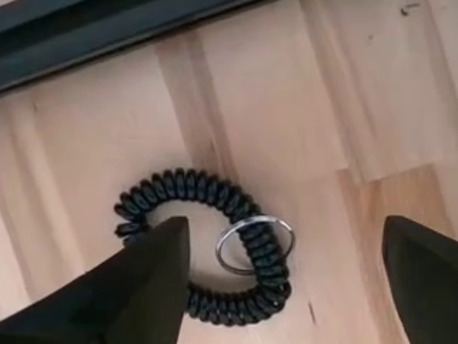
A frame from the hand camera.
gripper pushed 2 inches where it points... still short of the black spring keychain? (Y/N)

N

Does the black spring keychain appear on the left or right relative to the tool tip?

left

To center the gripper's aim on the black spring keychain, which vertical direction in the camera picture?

down

